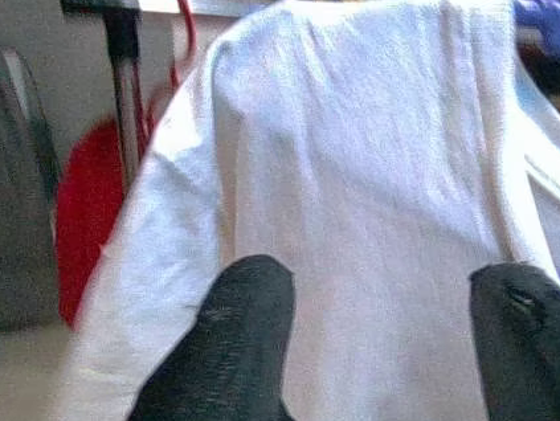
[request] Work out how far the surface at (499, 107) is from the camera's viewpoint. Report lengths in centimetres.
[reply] 17.0 cm
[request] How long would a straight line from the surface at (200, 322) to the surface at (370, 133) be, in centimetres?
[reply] 12.5 cm
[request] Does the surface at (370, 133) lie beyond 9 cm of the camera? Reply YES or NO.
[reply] YES
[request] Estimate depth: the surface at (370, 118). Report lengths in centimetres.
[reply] 18.6 cm
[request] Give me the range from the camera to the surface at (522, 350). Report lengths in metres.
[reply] 0.072 m
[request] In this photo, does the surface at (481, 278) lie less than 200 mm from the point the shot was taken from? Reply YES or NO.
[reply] YES
